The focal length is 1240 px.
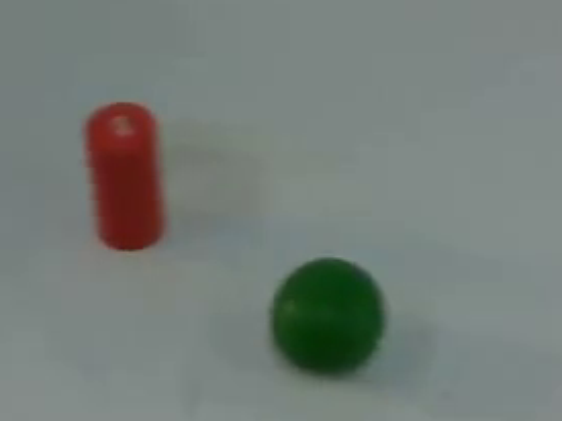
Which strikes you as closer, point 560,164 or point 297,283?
point 297,283

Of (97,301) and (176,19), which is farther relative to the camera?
(176,19)

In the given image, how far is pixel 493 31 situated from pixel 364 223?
0.478ft

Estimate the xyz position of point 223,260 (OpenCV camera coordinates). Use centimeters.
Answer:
(-2.4, 2.1, 51.8)

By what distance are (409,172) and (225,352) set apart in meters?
0.128

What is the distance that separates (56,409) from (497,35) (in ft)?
0.967

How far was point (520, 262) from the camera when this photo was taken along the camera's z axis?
0.519m

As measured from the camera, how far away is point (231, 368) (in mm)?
479

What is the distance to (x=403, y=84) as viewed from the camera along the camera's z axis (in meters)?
0.597

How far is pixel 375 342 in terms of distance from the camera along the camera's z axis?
0.470m

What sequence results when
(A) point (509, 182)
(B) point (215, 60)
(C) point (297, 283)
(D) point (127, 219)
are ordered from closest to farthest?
(C) point (297, 283) < (D) point (127, 219) < (A) point (509, 182) < (B) point (215, 60)

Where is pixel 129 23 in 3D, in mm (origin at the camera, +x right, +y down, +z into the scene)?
(-76, -94, 627)

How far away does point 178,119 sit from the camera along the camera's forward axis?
57.8 cm

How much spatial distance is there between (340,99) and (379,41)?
0.151 feet

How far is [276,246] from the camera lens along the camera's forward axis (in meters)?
0.524

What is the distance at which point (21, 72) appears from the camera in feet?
1.970

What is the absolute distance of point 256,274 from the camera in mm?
513

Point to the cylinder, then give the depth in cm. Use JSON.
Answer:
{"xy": [125, 176], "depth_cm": 48.9}

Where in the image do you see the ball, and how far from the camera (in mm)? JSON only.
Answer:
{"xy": [330, 313], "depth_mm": 457}
